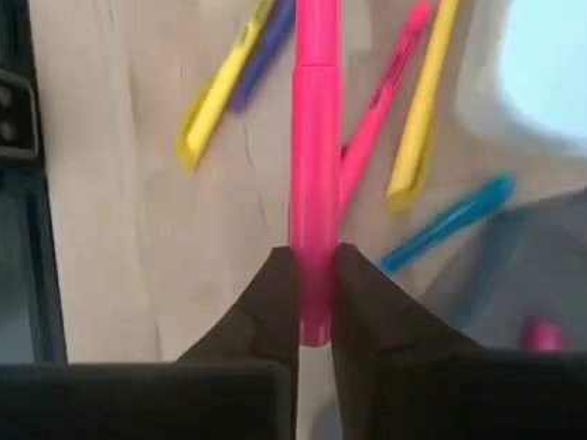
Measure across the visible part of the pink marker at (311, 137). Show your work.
Physical span: about 1.1 cm
Edge pixels: (291, 137), (339, 139)
Apparent span = sqrt((339 - 291)^2 + (139 - 137)^2) = 48 px
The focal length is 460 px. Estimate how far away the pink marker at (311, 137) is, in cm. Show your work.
Depth = focal length * physical span / apparent span = 460 * 1.1 / 48 = 10.5 cm
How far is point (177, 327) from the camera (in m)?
0.257
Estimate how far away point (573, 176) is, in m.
0.233
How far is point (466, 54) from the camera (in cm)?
24.1
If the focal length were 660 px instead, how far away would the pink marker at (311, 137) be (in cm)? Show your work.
Depth = focal length * physical span / apparent span = 660 * 1.1 / 48 = 15.1 cm
